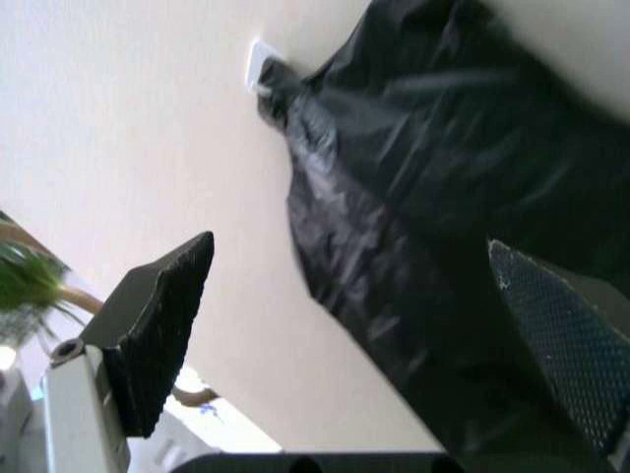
Q1. Work out how far point [477, 424] is from the camera's viewpoint. Round it. Reply in plain English.
A1. Looks like 32 centimetres.

Q2. Say which is nearer to the lens: point [409, 237] or point [277, 335]. Reply in plain English.
A2. Point [409, 237] is the nearer one.

Q3. depth of point [317, 429]
Round it. Reply in plain English.
A3. Estimated at 65 centimetres.

Q4. Point [602, 203] and point [191, 157]: which is further from the camera? Reply in plain English.
A4. Point [191, 157] is the farther one.

Q5. Looking at this photo, what's the depth of point [262, 280]? Round it. Reply in plain English.
A5. I'd say 53 centimetres.

